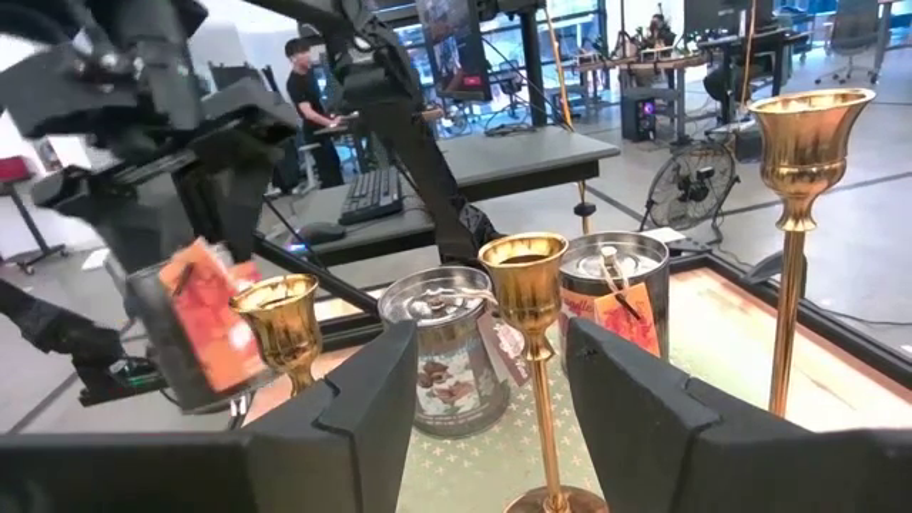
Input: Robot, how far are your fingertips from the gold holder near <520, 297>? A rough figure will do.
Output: about 60 millimeters
